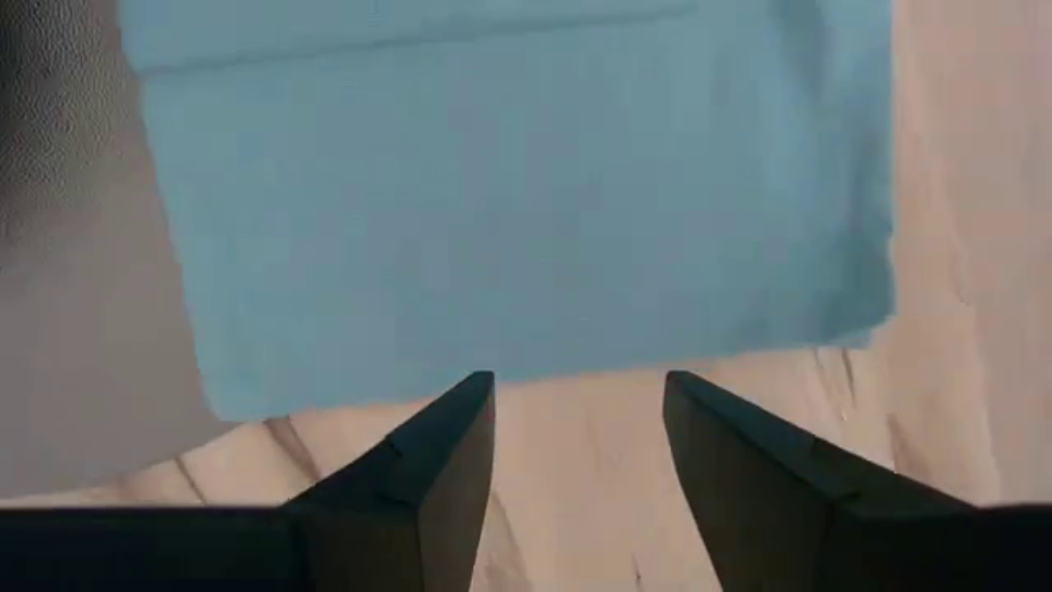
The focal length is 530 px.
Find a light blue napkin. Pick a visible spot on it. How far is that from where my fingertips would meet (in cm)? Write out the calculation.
Where the fingertips would meet: pixel (579, 389), depth ≈ 10.9 cm
Light blue napkin: pixel (523, 188), depth ≈ 17.3 cm
Forward = object depth - fingertip depth = 17.3 - 10.9 = 6.4 cm
Right of the fingertips ≈ -1.2 cm
Down from the fingertips ≈ -5.4 cm
Total distance = sqrt(forward^2 + right^2 + down^2) = sqrt(6.4^2 + (-1.2)^2 + (-5.4)^2) = 8.5 cm
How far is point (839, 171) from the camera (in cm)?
17.3
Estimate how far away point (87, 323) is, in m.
0.18
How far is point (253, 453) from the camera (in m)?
0.19
